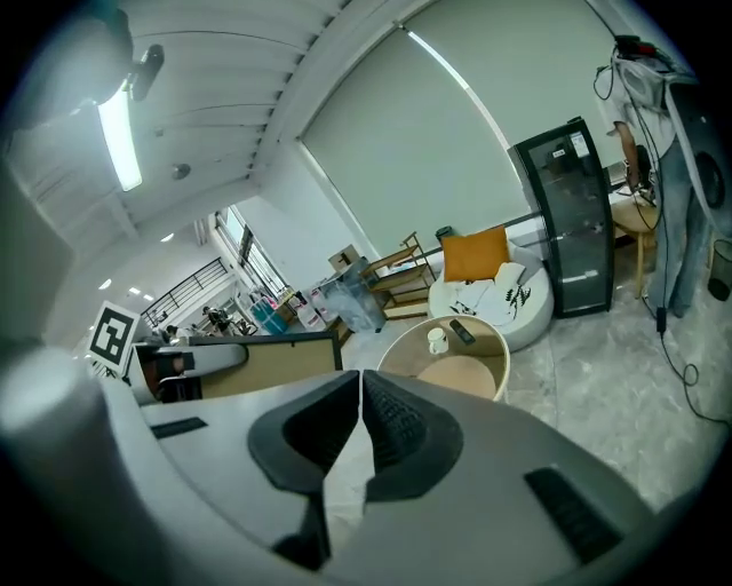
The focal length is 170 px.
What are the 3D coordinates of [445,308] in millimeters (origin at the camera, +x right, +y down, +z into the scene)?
(607, 155, 1231)

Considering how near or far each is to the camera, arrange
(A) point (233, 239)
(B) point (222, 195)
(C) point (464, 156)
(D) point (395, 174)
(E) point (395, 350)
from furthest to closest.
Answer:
(A) point (233, 239)
(B) point (222, 195)
(D) point (395, 174)
(C) point (464, 156)
(E) point (395, 350)

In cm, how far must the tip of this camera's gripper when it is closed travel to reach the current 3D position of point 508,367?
63.3

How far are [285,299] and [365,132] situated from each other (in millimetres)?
3579

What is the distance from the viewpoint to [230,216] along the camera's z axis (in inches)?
165.67

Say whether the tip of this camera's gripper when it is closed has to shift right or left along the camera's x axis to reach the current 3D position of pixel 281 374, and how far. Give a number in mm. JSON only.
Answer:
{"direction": "left", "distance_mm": 101}

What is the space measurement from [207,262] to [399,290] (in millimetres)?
7852

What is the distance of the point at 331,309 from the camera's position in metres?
2.602

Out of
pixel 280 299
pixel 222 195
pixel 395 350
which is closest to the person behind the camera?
pixel 395 350

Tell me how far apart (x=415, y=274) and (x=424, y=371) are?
36.18 inches

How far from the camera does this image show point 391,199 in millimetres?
1701

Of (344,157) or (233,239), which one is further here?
(233,239)

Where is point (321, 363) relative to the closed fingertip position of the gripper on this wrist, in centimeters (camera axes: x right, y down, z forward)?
(-5.4, 5.4, 12.2)

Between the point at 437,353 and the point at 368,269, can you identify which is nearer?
the point at 437,353

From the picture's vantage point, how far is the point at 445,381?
0.809m

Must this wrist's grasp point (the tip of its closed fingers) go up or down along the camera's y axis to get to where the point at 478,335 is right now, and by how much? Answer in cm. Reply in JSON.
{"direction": "down", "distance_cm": 16.6}

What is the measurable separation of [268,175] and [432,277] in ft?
8.681

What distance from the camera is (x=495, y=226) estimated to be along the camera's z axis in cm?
131.7

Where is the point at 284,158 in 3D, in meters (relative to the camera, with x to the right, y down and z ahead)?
(-1.032, -1.652, 1.781)

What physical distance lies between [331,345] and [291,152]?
240.6cm

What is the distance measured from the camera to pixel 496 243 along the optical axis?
1.087 m

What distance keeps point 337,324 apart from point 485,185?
2.457 metres

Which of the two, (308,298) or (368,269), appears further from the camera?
(308,298)

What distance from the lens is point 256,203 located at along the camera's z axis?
2.599m

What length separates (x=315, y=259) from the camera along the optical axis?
266.1 cm

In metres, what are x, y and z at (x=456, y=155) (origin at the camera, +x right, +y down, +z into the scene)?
(0.773, -1.120, 1.141)

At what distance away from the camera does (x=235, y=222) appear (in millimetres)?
4228
